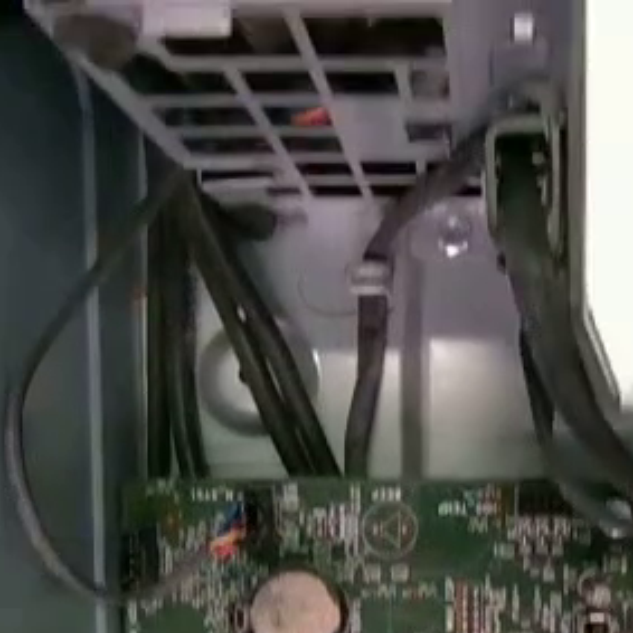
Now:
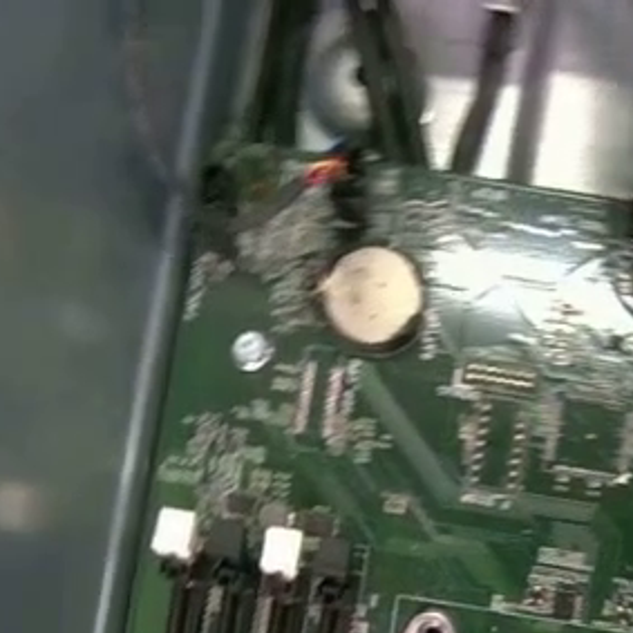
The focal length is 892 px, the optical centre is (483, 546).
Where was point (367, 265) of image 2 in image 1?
[286, 591]
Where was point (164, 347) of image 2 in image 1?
out of view
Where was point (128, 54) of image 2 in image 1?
[25, 517]
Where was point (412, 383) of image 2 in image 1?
out of view
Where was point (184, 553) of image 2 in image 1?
out of view
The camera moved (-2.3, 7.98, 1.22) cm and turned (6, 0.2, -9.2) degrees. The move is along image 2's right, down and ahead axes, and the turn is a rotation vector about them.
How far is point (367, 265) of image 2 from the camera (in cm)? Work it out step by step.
Match in image 1: (286, 591)
Lens distortion: small
Without the rotation = (286, 591) rotated by (-6, -0.2, 9.2) degrees = (269, 652)
Disparity in y = 652 − 265 = 387 px
Pixels from centre = 652 − 546 = 106 px
Depth = (focal length × move down − pixels from centre × move ahead) / disparity = (892 × 7.98 − 106 × 1.22) / 387 = (7118.16 − 129.32) / 387 = 6988.84 / 387 = 18.1 cm
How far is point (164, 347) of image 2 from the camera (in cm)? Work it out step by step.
Match in image 1: out of view, so can't triangulate
Estimated depth ≈ 18.4 cm
